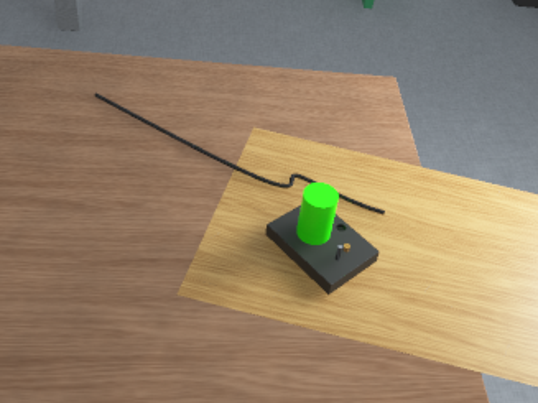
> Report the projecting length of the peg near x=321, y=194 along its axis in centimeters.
6.6 centimetres
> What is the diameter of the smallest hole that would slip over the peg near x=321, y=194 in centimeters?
4.2 centimetres
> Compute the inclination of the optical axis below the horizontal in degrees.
45 degrees
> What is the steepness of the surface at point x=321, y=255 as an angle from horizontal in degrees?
0 degrees
